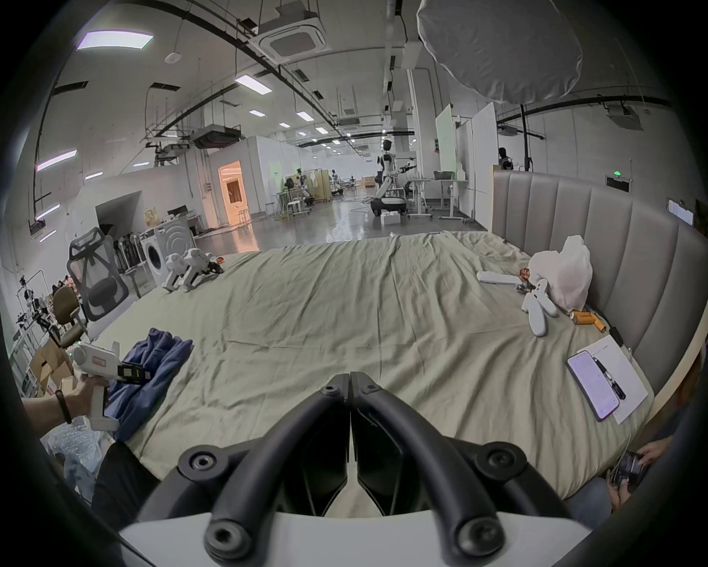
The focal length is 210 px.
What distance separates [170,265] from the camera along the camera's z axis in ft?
2.725

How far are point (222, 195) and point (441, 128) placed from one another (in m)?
7.007

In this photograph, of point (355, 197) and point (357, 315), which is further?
point (355, 197)

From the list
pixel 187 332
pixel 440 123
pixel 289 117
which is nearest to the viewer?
pixel 187 332

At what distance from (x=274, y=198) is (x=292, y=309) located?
705.8 cm

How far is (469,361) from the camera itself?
13.33 inches

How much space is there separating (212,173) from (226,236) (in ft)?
10.815

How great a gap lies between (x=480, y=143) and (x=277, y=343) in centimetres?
337.3

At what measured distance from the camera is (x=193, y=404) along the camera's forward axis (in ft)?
0.945

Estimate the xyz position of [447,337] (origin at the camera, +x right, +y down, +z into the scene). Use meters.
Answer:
(0.194, 0.113, 0.403)

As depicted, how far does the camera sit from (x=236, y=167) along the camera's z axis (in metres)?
5.838

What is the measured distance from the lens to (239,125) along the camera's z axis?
5.264 meters

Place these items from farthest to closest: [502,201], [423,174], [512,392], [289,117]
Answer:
[289,117]
[423,174]
[502,201]
[512,392]

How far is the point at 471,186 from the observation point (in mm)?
2936

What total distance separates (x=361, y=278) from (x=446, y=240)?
52.1cm

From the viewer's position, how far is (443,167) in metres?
3.535

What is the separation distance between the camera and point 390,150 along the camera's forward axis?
374.5cm

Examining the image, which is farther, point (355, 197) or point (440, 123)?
point (355, 197)

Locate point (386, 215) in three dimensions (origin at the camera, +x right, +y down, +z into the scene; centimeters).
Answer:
(53.0, -113.8, 335.4)

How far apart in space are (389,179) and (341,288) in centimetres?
372.8

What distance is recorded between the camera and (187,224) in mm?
2185

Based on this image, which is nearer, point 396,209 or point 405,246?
point 405,246

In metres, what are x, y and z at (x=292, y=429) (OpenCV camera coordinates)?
(-0.022, 0.051, 0.060)
